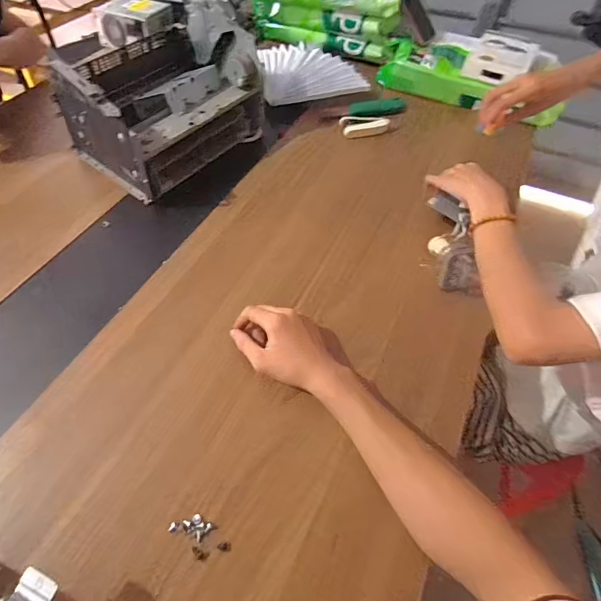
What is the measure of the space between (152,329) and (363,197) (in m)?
0.403

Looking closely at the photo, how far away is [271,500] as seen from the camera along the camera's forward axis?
415 mm

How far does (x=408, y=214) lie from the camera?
26.14 inches

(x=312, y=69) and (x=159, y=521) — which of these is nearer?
(x=159, y=521)

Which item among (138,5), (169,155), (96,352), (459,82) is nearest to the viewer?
(96,352)

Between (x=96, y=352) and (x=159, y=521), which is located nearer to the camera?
(x=159, y=521)

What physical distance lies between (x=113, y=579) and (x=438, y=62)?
1014 mm

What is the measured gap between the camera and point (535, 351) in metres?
0.442

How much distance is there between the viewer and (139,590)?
14.36 inches

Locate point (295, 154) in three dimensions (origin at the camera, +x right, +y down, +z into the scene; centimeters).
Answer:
(-1.3, -27.8, 72.8)

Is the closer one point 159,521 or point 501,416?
point 159,521

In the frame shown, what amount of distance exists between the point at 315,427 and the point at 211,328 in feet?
0.588

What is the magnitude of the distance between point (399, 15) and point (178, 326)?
835 mm

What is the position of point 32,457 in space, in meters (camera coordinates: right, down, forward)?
(-0.288, 0.167, 0.405)

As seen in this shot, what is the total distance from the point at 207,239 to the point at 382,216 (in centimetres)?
28.7

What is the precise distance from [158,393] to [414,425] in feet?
0.950

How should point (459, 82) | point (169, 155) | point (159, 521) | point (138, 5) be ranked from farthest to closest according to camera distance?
point (138, 5)
point (459, 82)
point (169, 155)
point (159, 521)

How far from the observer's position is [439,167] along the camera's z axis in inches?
29.15

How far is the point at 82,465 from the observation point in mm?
406

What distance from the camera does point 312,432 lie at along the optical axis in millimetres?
447

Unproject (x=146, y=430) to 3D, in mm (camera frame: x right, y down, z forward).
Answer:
(-175, 144, 437)

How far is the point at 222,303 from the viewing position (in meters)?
0.539

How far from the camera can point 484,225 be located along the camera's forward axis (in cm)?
52.4
